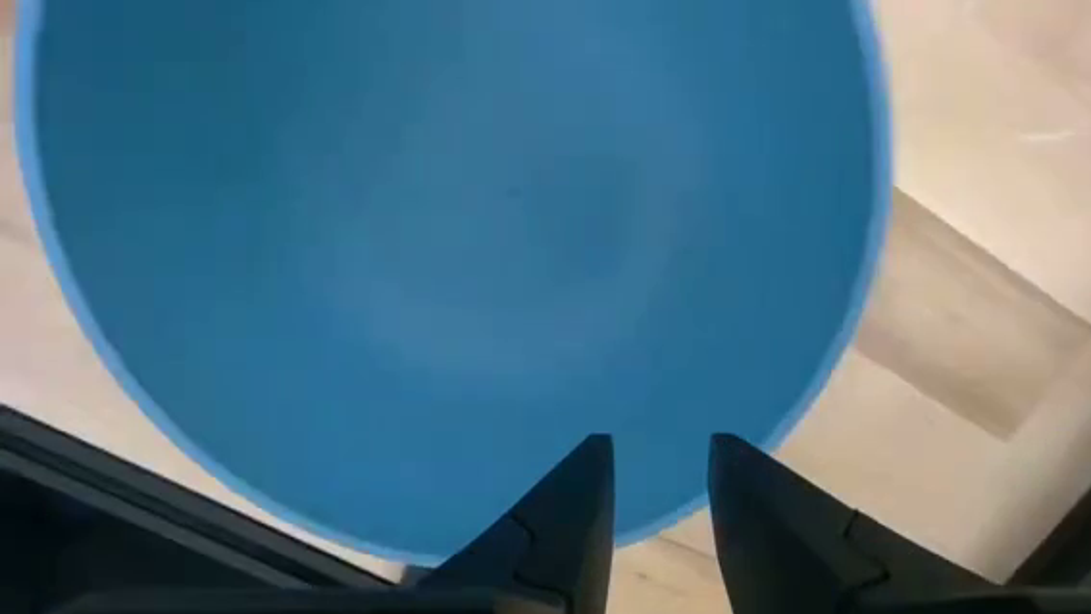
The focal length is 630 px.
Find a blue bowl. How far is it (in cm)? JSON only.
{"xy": [453, 230], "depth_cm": 17.3}
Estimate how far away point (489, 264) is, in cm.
17.5
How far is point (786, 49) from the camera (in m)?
0.12
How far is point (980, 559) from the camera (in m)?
0.22
